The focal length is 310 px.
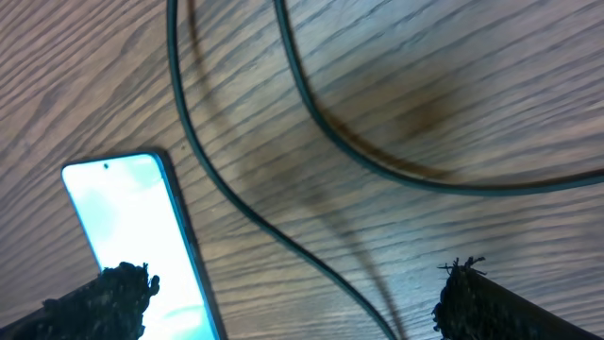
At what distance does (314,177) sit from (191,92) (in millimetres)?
78

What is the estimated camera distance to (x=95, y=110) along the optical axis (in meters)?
0.176

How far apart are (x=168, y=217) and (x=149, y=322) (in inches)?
3.49

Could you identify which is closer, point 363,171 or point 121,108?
point 363,171

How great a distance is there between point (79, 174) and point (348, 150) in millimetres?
160

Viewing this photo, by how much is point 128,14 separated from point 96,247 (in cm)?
14.5

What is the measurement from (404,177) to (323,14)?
83 millimetres

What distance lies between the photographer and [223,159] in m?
0.167

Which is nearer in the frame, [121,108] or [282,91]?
[282,91]

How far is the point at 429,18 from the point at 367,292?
0.141m

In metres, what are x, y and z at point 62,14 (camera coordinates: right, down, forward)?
(-0.127, -0.083, 0.163)

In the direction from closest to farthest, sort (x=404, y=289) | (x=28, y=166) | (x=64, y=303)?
(x=64, y=303) < (x=404, y=289) < (x=28, y=166)

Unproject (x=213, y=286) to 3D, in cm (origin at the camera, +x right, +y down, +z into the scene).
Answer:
(-5.5, 7.6, 19.7)

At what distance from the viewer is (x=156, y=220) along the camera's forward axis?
0.179m

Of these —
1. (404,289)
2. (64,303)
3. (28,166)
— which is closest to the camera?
(64,303)

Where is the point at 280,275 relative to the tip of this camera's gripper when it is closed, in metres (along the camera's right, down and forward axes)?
(-0.011, 0.029, 0.087)

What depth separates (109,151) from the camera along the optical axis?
0.182 metres

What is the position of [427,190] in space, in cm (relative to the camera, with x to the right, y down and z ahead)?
(6.1, 1.0, 14.5)

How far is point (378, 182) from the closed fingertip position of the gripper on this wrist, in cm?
7.5

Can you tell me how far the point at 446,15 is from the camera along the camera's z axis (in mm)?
124

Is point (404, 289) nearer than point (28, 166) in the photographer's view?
Yes

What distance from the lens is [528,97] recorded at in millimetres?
127

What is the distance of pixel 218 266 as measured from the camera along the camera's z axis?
19.1 centimetres

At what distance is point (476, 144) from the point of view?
137 millimetres

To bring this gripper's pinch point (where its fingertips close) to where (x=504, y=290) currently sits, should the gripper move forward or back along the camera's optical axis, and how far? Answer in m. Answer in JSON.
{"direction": "back", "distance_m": 0.020}

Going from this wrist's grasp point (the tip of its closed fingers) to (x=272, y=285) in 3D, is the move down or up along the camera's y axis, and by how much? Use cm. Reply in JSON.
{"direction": "down", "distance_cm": 3.6}

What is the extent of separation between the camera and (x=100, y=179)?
0.590 feet
